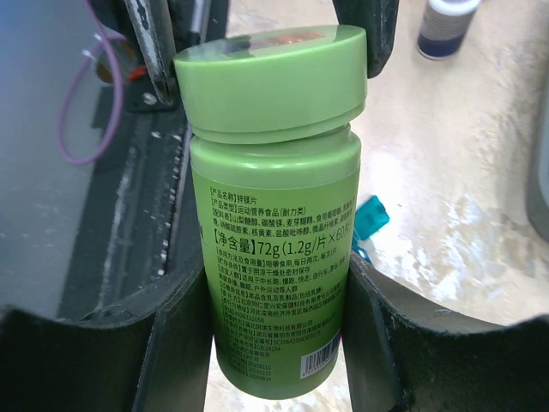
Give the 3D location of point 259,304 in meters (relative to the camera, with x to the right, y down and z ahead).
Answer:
(-0.006, 0.027, 0.098)

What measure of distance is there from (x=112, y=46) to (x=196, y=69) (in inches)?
17.60

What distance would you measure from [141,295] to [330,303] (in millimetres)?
55

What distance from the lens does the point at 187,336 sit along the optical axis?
0.300ft

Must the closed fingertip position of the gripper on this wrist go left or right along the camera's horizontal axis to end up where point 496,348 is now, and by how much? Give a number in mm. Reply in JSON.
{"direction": "right", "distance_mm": 30}

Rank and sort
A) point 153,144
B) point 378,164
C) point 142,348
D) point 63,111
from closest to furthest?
point 142,348 < point 378,164 < point 153,144 < point 63,111

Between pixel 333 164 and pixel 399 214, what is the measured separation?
0.273 m

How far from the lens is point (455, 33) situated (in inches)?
13.78

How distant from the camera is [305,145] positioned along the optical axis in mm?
79

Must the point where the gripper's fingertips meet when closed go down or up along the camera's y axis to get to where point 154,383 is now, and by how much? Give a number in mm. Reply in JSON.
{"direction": "down", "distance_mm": 17}

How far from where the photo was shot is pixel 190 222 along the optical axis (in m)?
0.372

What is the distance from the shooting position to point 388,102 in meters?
0.379

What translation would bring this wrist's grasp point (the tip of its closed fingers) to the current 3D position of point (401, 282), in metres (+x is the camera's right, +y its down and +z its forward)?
(0.112, 0.048, 0.162)

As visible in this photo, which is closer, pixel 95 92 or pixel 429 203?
pixel 429 203

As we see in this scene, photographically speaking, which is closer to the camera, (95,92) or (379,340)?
(379,340)

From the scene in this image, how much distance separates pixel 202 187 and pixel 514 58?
42.8 centimetres

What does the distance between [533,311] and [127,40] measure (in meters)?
0.521

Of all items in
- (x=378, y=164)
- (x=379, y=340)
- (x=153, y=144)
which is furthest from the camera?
(x=153, y=144)

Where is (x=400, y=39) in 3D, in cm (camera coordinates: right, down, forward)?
(14.4, -20.7, 40.5)

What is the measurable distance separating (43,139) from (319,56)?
493 millimetres

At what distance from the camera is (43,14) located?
531 millimetres

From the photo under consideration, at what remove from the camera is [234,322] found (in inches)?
4.16

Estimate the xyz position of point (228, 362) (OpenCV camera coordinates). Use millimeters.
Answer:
(-19, 54, 119)

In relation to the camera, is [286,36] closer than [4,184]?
Yes

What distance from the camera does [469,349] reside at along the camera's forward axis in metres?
0.048

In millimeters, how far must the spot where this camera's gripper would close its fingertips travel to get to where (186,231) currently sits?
243

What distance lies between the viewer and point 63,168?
41.6 centimetres
